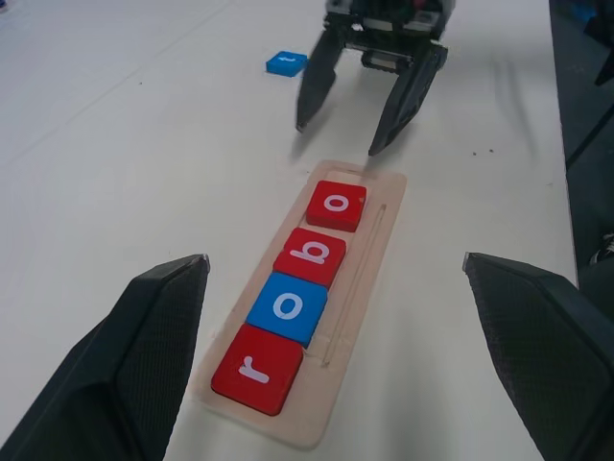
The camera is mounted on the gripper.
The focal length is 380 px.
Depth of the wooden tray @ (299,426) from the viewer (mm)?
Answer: 148 millimeters
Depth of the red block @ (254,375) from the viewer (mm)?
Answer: 157 millimeters
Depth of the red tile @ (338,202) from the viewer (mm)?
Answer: 221 millimeters
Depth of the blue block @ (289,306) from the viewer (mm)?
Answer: 177 millimeters
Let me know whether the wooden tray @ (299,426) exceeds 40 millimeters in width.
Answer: Yes
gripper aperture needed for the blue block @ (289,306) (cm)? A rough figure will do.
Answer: 3 centimeters
